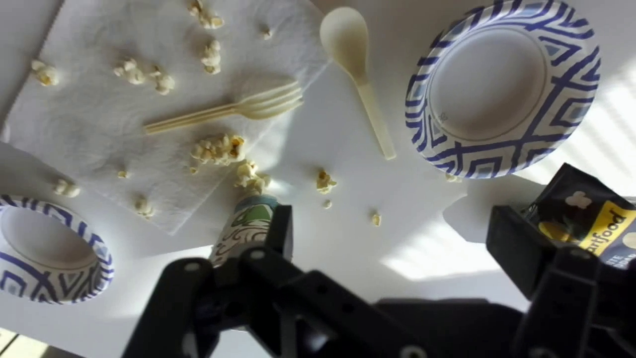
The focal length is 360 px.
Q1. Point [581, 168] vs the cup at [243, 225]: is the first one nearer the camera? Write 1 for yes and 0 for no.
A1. 0

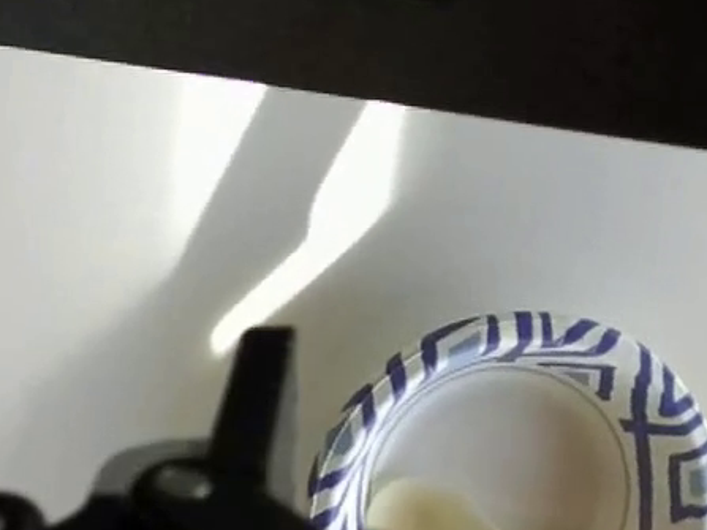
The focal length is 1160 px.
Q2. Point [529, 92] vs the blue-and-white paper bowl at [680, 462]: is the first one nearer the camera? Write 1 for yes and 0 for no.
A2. 0

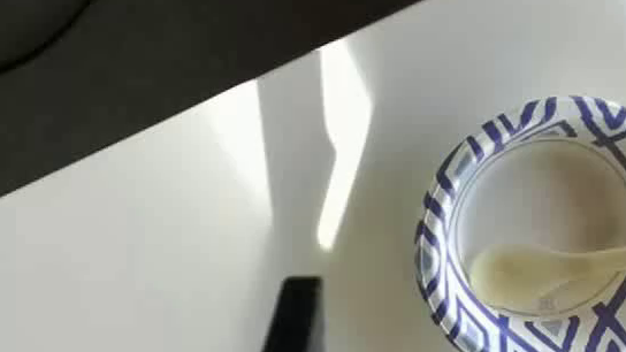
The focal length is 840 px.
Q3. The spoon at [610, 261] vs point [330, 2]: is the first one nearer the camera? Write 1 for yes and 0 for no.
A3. 1

